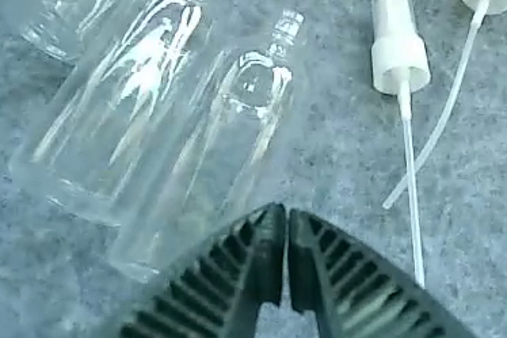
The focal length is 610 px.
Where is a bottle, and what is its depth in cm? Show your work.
Location: (197, 189)
Opposite edges: (128, 273), (294, 57)
Apparent size = sqrt((294 - 128)^2 + (273 - 57)^2) = 272 px
Real size ≈ 10.6 cm
Depth = focal length * real size / apparent size = 610 * 10.6 / 272 = 23.8 cm
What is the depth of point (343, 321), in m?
0.09
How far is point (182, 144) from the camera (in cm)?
23.7
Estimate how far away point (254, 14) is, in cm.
26.7
